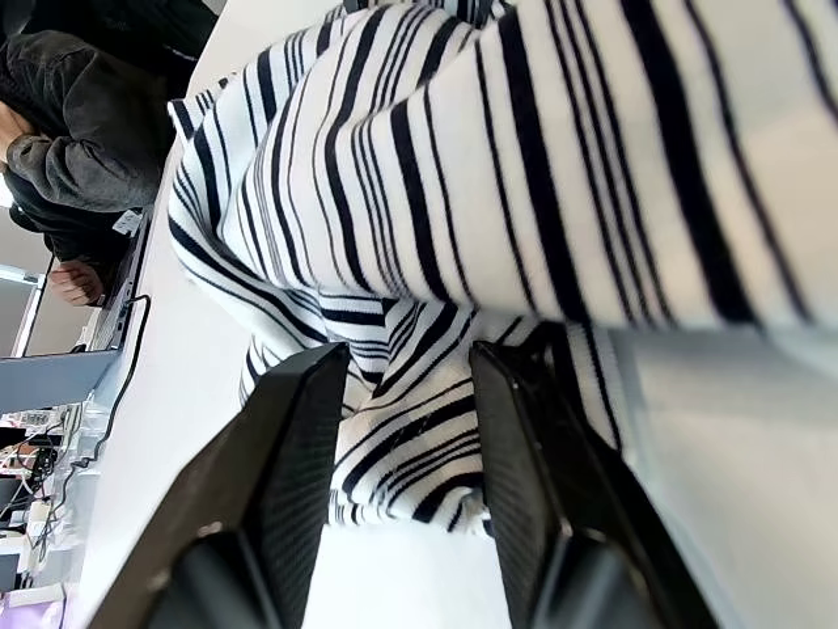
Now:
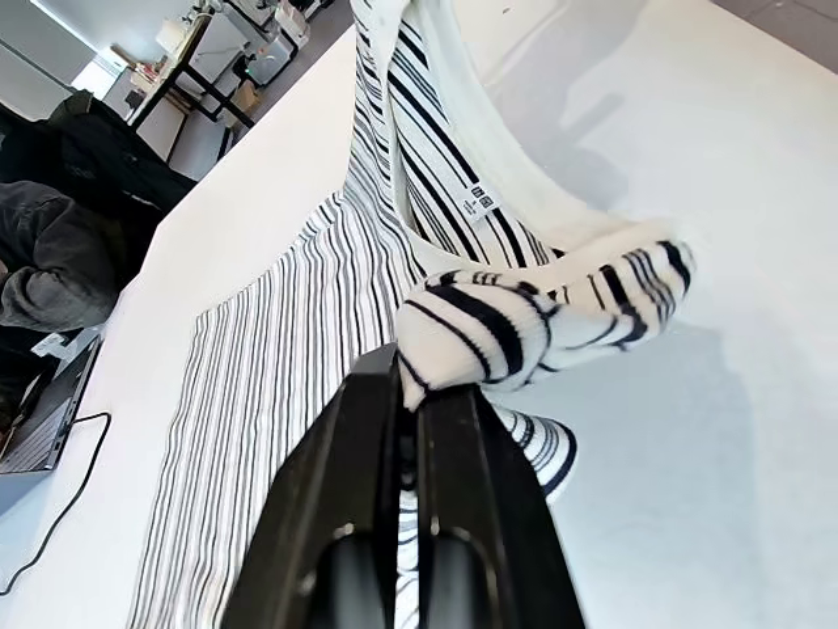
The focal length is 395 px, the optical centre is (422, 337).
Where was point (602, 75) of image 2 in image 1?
out of view
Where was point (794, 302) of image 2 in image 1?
out of view
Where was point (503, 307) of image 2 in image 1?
moved
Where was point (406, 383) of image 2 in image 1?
moved
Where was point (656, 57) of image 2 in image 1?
out of view
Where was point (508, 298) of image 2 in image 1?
moved
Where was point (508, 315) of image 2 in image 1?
moved
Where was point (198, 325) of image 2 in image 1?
hidden
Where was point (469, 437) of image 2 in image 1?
on the gripper
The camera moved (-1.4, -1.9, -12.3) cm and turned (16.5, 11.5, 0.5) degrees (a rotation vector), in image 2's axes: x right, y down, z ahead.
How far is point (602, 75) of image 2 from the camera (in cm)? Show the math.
Match in image 1: out of view, so can't triangulate
Depth ≈ 26.9 cm
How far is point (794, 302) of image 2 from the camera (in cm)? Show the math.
Match in image 1: out of view, so can't triangulate
Depth ≈ 15.0 cm
